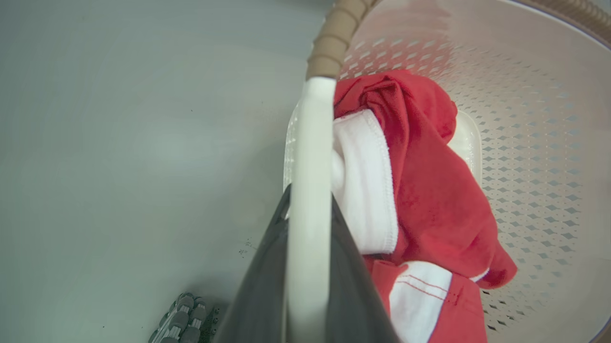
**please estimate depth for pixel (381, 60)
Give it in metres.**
Around 0.150m.

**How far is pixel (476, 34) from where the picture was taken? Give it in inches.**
It's about 5.6in away.

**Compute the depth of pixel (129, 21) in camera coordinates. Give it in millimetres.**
It's about 324mm away.

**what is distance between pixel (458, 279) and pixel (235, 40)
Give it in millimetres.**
Around 423mm.

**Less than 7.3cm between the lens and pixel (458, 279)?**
no

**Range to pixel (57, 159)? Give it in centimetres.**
Approximately 30.2cm.

